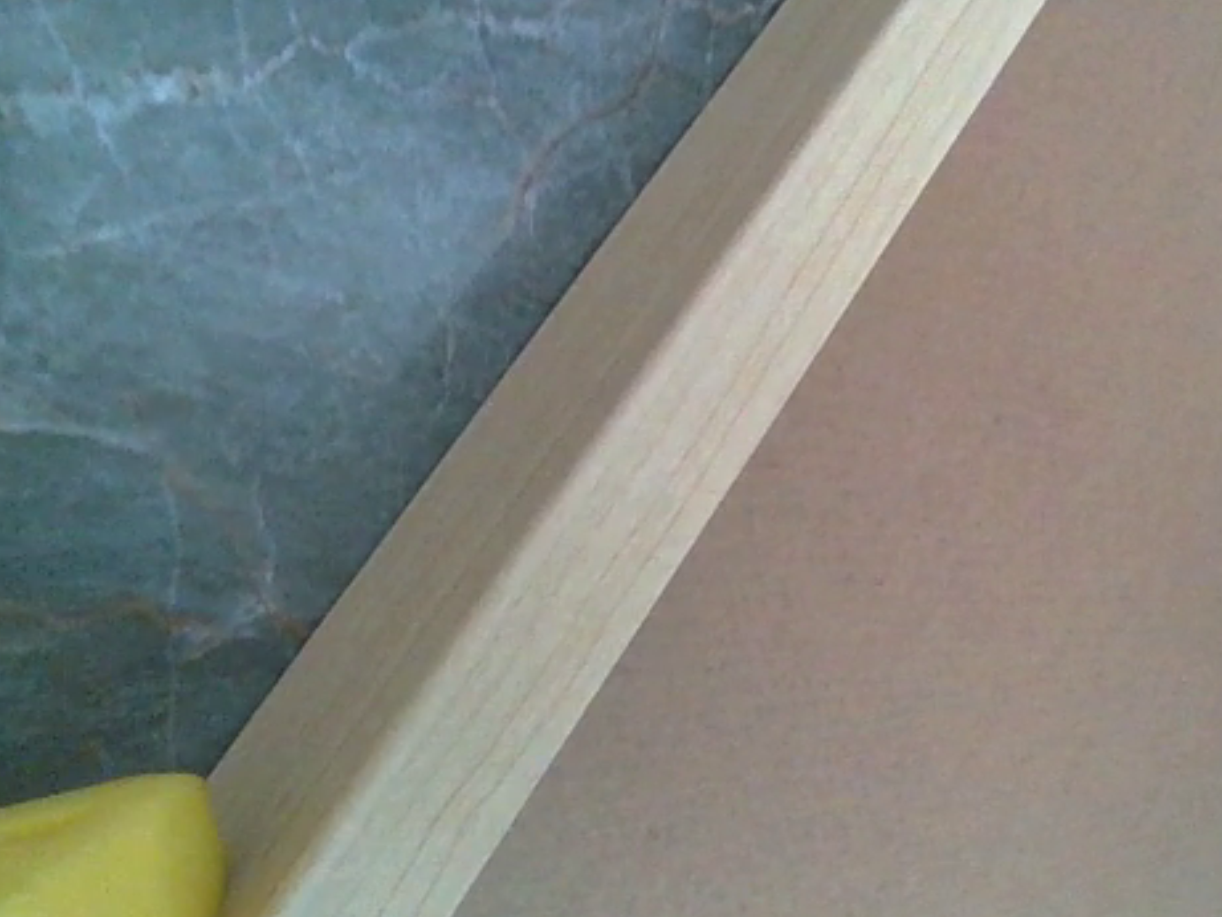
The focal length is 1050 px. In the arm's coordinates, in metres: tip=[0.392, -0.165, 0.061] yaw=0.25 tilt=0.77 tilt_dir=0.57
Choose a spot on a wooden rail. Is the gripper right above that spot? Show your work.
Wooden rail: at (650, 467)
Where the gripper would land: (595, 742)
Gap right in the image ≈ 0.009 m
Gap up in the image ≈ 0.028 m
Image right, in the arm's axes = (cos(yaw), sin(yaw)) = (cos(0.25), sin(0.25)) = (0.969, 0.247)
Image up, in the arm's axes = (-sin(yaw), cos(yaw)) = (-0.247, 0.969)
Move = gap right × image right + gap up × image up = 0.009 × (0.969, 0.247) + 0.028 × (-0.247, 0.969) = (0.002, 0.029) m
New position = tip + move = (0.392, -0.165) + (0.002, 0.029) = (0.394, -0.136) m
Distance to move = √(0.002² + 0.029²) = 0.029 m
Lined up (within 0.02 m)? 0.029 ≥ 0.02, so no
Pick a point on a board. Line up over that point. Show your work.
Board: at (1072, 547)
Where the gripper would land: (595, 742)
Gap right in the image ≈ 0.124 m
Gap up in the image ≈ -0.013 m (measured in the arm's xy plane; from this camera angle, the point appears above the landing spot)
Image right, in the arm's axes = (cos(yaw), sin(yaw)) = (cos(0.25), sin(0.25)) = (0.969, 0.247)
Image up, in the arm's axes = (-sin(yaw), cos(yaw)) = (-0.247, 0.969)
Move = gap right × image right + gap up × image up = 0.124 × (0.969, 0.247) + (-0.013) × (-0.247, 0.969) = (0.123, 0.018) m
New position = tip + move = (0.392, -0.165) + (0.123, 0.018) = (0.515, -0.147) m
Distance to move = √(0.123² + 0.018²) = 0.124 m
Lined up before the move (within 0.02 m)? 0.124 ≥ 0.02, so no
